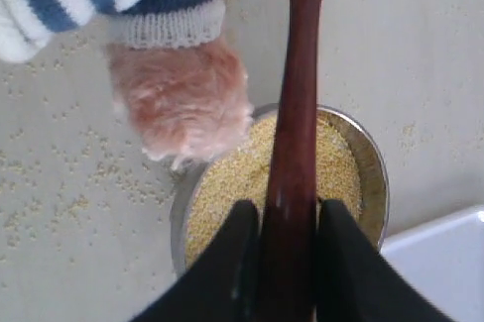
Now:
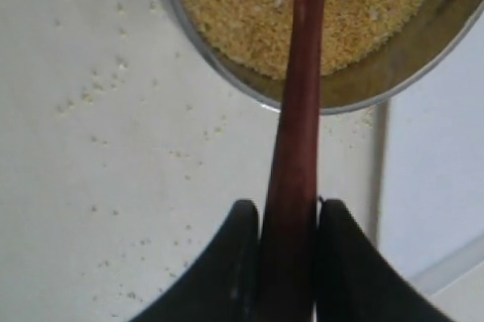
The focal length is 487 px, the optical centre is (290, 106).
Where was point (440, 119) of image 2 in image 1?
out of view
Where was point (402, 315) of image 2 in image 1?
on the gripper
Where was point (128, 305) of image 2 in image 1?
out of view
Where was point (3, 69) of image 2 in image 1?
[84, 319]
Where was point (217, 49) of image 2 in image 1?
hidden
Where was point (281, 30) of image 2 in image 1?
hidden
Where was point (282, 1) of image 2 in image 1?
hidden
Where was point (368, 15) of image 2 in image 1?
hidden
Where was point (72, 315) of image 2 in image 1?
out of view
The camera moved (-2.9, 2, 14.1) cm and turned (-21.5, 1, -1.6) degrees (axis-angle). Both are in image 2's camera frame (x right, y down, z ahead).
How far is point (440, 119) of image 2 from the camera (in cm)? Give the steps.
Same point in image 1: out of view, so can't triangulate
Depth ~ 32.6 cm
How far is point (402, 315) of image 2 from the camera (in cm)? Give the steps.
Same point in image 1: it moves with the camera, so can't triangulate
Depth ~ 7.1 cm
